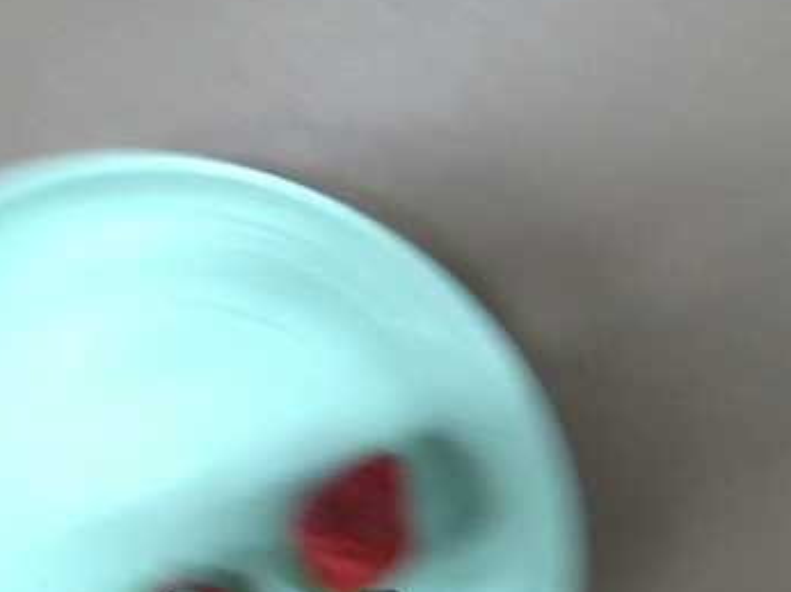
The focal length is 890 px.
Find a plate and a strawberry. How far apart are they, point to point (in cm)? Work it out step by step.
Plate: pixel (72, 396), depth ~ 22.9 cm
Strawberry: pixel (350, 529), depth ~ 21.0 cm
Offset in the image plane ~ 7.7 cm
Depth offset = 22.9 - 21.0 = 1.9 cm
Straight-line distance = sqrt(offset in the image plane**2 + depth offset**2) = sqrt(7.7**2 + 1.9**2) = 7.9 cm
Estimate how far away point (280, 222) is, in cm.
20.9
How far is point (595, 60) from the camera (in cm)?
21.0
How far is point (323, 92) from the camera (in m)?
0.217
